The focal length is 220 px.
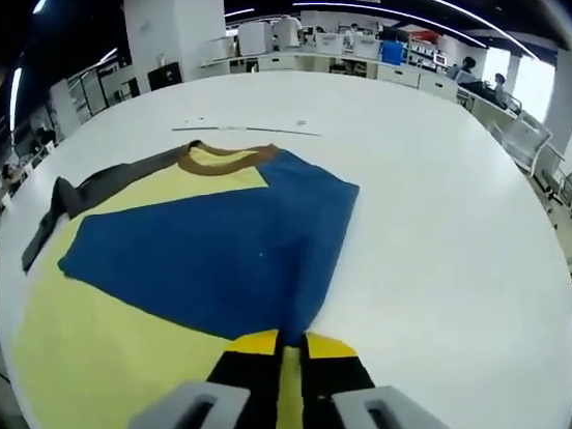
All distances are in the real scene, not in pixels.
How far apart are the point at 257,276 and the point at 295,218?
51 mm

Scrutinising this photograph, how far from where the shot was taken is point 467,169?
0.23 metres

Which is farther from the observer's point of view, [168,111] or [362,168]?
[168,111]

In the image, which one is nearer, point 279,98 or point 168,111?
point 279,98

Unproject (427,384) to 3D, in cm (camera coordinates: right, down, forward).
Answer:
(8.8, 10.3, 8.2)

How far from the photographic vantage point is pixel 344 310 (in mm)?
125

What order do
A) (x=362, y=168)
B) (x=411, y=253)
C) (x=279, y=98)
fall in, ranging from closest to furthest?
(x=411, y=253)
(x=362, y=168)
(x=279, y=98)

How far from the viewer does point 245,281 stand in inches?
5.06

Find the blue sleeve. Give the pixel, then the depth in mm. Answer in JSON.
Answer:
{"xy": [224, 251], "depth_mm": 143}

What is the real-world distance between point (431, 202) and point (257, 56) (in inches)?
90.29

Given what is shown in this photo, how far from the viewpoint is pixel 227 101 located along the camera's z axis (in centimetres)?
44.6

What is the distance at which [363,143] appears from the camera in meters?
0.27

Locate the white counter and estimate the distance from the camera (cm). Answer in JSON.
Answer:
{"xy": [441, 204], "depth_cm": 18.3}

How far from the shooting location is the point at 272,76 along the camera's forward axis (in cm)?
63.9

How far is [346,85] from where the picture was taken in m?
0.52

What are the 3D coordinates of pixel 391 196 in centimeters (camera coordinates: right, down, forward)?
(10.2, -1.9, 19.6)

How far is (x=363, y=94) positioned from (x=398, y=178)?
354mm

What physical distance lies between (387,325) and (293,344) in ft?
0.20

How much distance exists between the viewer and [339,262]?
0.15 metres

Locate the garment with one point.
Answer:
[99,339]
